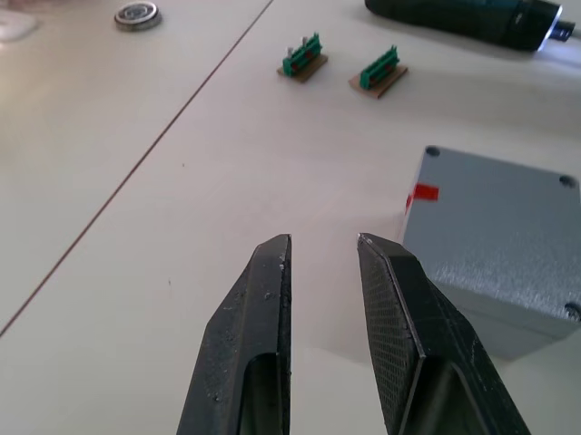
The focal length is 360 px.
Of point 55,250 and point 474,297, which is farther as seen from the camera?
point 55,250

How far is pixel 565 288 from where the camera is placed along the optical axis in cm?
14.0

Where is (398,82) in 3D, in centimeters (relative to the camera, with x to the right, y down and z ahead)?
(9.6, -11.9, 31.5)

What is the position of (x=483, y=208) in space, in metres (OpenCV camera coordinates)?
(0.090, -0.004, 0.166)

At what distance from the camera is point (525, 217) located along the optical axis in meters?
0.162

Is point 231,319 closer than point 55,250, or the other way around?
point 231,319

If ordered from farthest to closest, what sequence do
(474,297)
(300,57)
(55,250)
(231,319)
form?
(300,57) → (55,250) → (474,297) → (231,319)

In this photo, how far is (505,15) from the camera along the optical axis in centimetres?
31.6

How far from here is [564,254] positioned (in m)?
0.149

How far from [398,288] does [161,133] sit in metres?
0.261

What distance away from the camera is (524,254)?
0.499ft

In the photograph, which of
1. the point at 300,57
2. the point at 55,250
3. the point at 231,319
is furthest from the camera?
the point at 300,57

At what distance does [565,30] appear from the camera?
0.311 meters

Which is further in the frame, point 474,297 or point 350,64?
point 350,64

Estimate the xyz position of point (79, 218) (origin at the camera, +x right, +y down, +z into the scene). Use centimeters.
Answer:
(-14.2, 0.1, 23.9)

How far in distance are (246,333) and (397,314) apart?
0.090 feet

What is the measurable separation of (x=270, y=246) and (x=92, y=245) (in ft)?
0.617

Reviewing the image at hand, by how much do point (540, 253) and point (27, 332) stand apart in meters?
0.263

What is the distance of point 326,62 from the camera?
1.087ft

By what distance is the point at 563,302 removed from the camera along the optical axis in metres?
0.137

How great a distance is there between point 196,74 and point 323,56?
0.390ft

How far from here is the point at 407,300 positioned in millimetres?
66
